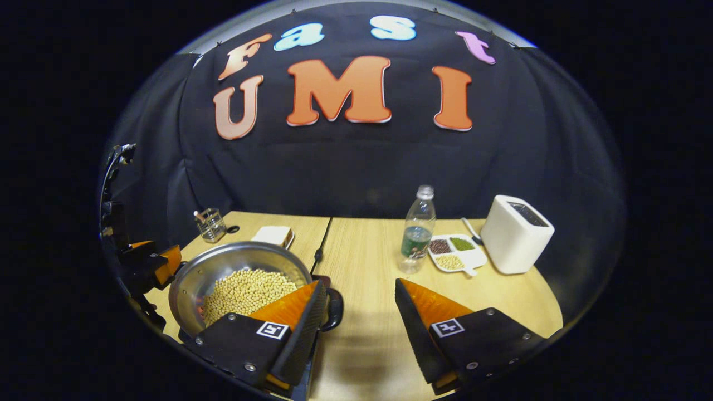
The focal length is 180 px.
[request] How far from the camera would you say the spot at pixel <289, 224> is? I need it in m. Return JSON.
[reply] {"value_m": 0.592}
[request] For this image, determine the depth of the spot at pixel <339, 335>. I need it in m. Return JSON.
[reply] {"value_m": 0.230}
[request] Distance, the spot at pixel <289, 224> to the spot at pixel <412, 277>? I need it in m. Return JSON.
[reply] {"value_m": 0.445}
